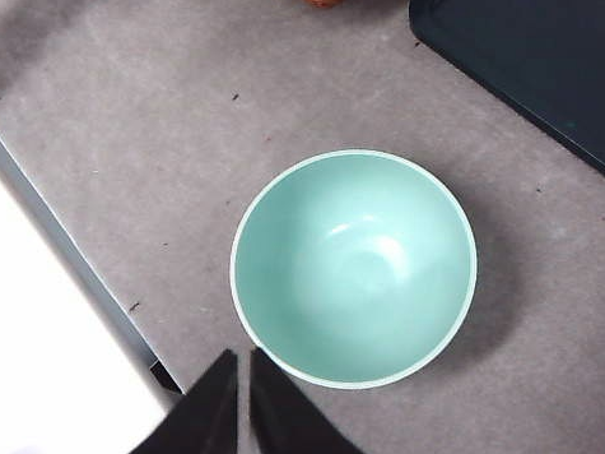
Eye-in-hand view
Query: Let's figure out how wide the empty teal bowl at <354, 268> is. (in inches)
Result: 4.6 inches
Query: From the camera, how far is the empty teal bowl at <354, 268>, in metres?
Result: 0.328 metres
